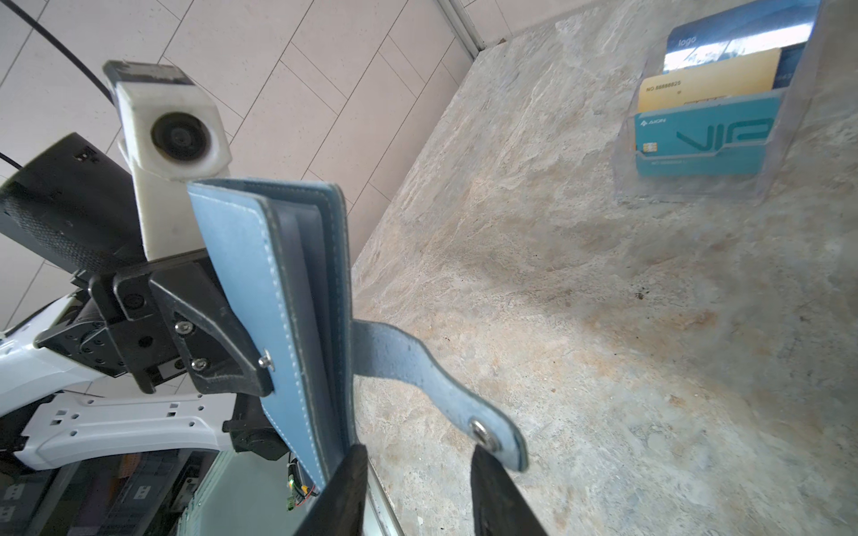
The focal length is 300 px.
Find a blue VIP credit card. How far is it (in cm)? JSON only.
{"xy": [707, 138], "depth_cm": 24.7}
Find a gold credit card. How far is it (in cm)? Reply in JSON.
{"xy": [743, 75], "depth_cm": 23.0}
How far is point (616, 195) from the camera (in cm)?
31.8
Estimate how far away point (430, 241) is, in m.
0.514
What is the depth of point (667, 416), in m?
0.222
